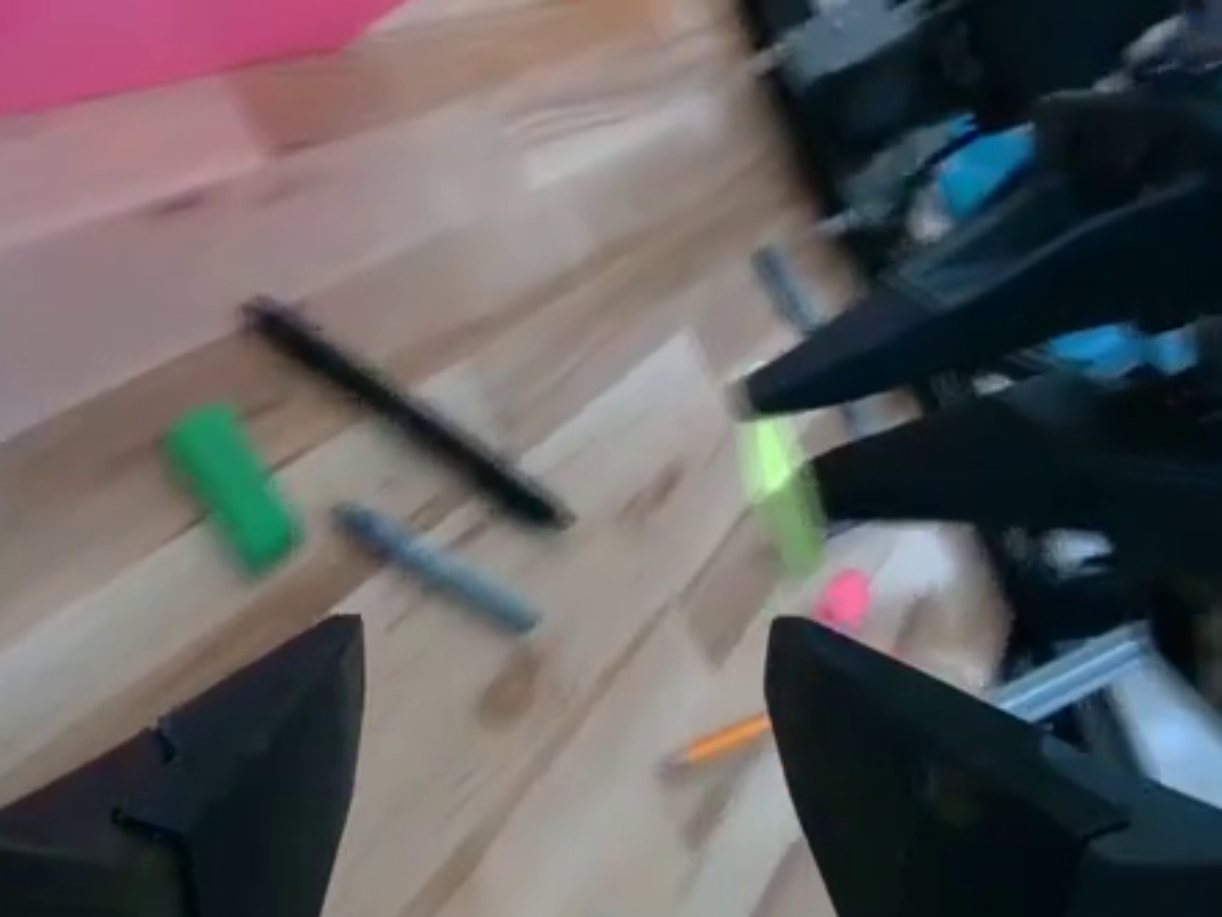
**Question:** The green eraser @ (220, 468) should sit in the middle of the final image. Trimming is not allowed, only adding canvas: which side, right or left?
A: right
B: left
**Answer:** B: left

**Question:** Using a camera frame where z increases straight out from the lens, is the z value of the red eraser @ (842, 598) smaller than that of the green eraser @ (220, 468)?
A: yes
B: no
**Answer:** B: no

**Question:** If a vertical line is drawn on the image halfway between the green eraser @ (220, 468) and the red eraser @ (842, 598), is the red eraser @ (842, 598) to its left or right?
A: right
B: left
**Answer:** A: right

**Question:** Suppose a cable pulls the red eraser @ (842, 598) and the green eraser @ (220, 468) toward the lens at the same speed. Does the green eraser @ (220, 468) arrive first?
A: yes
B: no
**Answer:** A: yes

